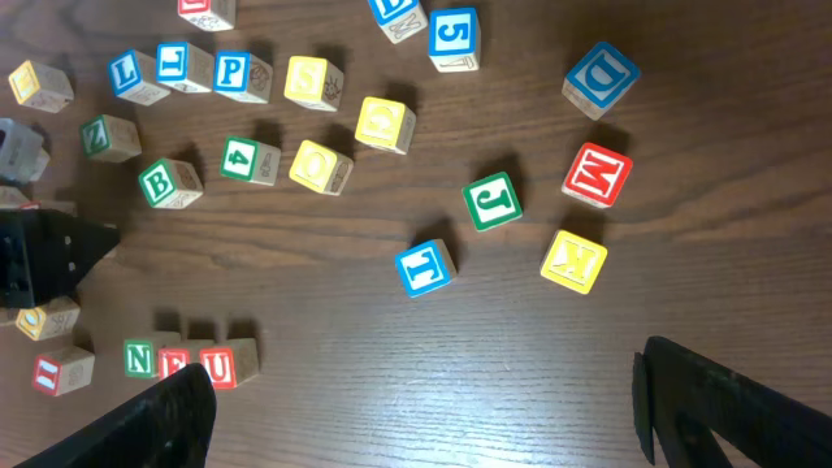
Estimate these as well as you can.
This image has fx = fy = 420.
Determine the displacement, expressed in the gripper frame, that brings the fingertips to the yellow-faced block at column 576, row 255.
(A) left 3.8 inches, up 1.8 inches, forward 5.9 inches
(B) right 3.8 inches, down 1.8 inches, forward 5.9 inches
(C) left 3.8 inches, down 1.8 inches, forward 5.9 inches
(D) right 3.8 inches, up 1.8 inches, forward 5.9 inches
B
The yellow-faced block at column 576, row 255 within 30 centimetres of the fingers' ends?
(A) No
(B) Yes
B
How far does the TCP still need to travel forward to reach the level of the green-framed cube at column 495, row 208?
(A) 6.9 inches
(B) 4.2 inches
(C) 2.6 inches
A
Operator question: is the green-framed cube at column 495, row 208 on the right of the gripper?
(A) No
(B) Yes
B
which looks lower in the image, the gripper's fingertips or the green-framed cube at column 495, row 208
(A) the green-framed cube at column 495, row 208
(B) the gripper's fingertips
B
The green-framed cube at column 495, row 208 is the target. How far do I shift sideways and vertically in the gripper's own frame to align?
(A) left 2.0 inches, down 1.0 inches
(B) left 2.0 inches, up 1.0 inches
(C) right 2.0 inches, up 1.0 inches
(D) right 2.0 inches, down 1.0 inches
D
